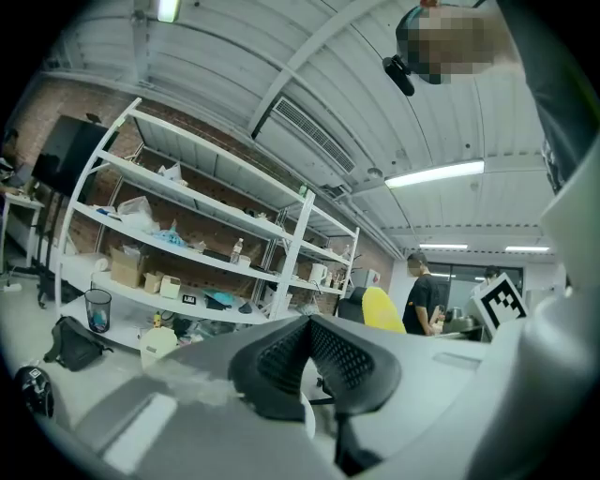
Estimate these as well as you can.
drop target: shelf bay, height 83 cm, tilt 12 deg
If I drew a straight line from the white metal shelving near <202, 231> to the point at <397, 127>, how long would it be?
Best guess: 241 cm.

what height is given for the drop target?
the drop target's height is given as 83 cm.

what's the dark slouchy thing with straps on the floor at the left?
a backpack

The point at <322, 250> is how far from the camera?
Around 153 cm.

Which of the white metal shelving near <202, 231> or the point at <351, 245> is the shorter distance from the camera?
The white metal shelving near <202, 231> is closer.

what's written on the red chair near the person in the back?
the chair there is yellow, not red, and no writing is visible on it

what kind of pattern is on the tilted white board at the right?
black and white squares, like a fiducial marker

